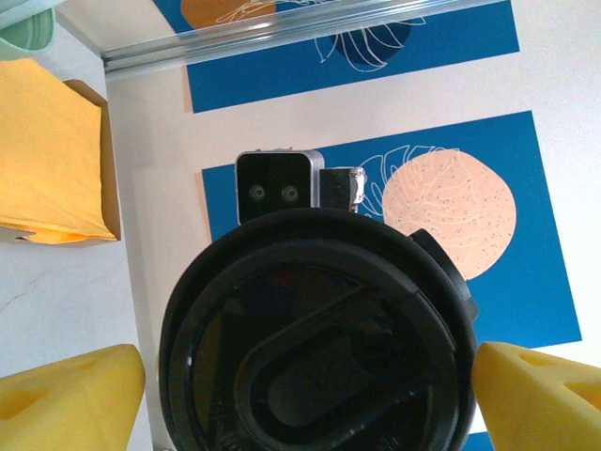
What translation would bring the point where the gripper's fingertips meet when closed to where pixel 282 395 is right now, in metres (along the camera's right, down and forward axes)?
(-0.006, 0.006, -0.004)

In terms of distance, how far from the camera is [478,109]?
671mm

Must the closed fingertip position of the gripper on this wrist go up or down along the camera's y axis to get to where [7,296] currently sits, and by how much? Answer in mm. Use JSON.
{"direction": "down", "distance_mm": 39}

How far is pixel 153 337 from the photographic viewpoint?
676mm

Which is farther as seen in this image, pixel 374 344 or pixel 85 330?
pixel 85 330

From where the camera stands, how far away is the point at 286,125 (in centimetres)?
69.4

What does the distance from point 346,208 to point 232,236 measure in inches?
4.15

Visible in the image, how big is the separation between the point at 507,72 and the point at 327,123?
34.3 centimetres

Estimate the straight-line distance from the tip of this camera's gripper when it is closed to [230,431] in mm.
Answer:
27

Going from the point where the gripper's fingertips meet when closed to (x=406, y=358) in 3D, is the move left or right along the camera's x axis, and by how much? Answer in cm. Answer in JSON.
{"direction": "right", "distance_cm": 2.3}

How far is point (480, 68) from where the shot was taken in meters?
0.675

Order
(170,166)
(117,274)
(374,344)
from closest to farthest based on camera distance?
(374,344) → (117,274) → (170,166)

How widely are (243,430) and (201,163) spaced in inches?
25.61

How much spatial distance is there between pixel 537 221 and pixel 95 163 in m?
0.722

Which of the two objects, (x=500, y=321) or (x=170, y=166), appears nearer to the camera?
(x=500, y=321)

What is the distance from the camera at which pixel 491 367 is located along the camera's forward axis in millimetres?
85

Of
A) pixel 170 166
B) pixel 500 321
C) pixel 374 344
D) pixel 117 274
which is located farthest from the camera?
pixel 170 166

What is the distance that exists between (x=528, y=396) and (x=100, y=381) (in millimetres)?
87

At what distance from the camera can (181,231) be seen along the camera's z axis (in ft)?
2.259

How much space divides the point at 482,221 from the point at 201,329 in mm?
663

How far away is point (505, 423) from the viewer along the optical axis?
8.1 centimetres

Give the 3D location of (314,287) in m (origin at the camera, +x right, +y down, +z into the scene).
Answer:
(0.003, 0.015, 0.090)

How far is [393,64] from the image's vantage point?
2.253ft

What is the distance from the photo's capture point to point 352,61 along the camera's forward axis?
2.273 ft

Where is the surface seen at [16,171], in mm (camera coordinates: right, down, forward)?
(-284, -53, 365)

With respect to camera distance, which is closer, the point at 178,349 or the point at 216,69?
the point at 178,349

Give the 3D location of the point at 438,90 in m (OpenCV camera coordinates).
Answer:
(0.253, -0.248, 0.679)
